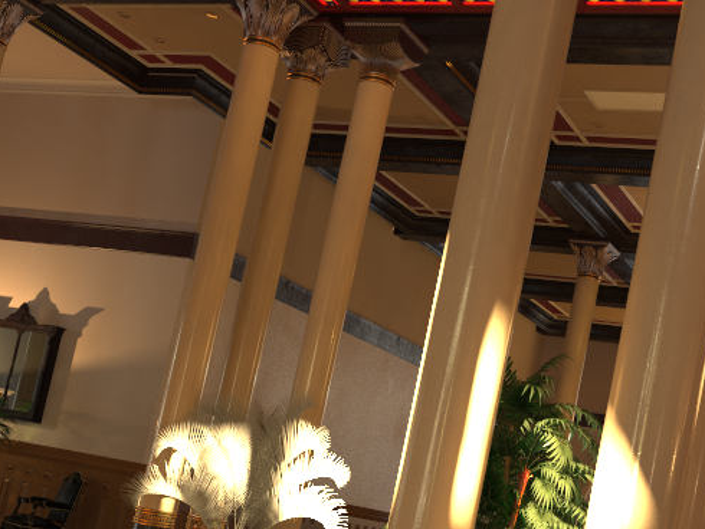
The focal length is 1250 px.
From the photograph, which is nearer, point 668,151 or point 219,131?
point 668,151

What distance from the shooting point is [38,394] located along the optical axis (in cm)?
1665

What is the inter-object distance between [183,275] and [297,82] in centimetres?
430

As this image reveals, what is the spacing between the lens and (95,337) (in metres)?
16.6

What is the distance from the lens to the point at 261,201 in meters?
12.6

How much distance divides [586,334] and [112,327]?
6.94 metres

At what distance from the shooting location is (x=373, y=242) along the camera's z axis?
67.5ft

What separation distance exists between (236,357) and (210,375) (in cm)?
479

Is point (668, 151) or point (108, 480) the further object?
point (108, 480)

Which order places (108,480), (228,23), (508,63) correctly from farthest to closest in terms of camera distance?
(108,480) > (228,23) > (508,63)

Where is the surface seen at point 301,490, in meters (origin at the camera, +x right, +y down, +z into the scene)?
(-0.41, 2.01, 11.00)

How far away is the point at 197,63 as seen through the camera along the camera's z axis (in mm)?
15768

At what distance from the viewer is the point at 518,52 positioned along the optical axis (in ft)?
17.2

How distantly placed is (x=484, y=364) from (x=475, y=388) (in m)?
0.11

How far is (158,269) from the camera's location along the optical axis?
648 inches

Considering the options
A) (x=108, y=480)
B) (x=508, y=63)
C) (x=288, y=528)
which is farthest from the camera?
(x=108, y=480)

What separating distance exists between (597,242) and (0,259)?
8554mm

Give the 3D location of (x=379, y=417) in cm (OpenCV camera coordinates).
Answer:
(52, 263, 2133)

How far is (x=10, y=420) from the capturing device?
1690cm

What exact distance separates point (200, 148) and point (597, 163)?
5.13 meters

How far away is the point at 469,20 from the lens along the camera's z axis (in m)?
12.5

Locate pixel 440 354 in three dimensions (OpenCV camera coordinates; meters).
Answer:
(0.37, 0.37, 5.04)

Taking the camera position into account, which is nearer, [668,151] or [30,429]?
[668,151]
